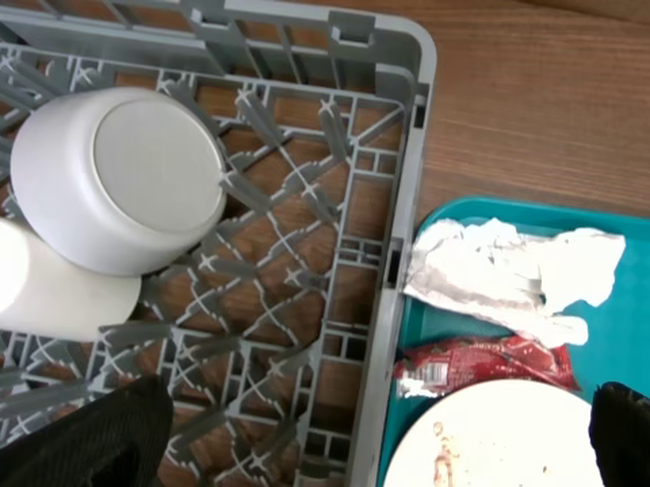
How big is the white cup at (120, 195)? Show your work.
Actual span ≈ 10.7 cm
Edge pixels: (103, 91), (134, 274)
Apparent span = √((134 - 103)² + (274 - 91)²) = 186 px
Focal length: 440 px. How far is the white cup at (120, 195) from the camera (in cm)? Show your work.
Depth = focal length · actual span / apparent span = 440 · 10.7 / 186 = 25.3 cm
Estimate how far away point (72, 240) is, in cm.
24.0
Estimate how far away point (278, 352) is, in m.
0.33
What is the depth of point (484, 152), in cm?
36.3
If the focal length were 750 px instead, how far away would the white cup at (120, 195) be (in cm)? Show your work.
Depth = focal length · actual span / apparent span = 750 · 10.7 / 186 = 43.1 cm
